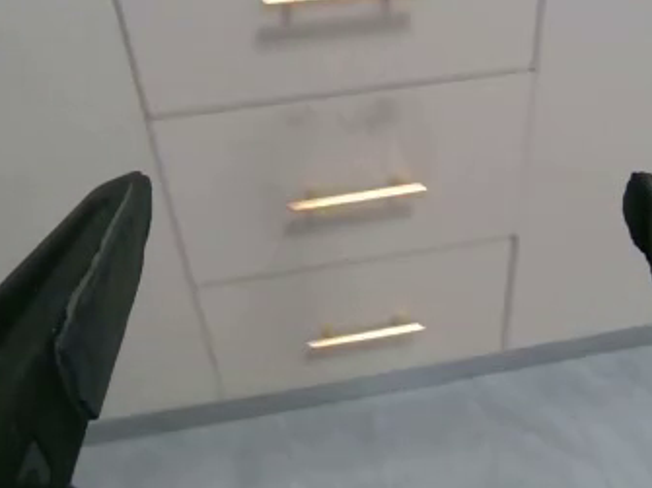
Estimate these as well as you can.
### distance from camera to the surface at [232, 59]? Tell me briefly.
I'd estimate 58.6 cm.

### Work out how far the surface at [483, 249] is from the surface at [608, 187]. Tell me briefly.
roughly 16.9 cm

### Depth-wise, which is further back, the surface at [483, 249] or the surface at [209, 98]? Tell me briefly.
The surface at [483, 249], I'd say.

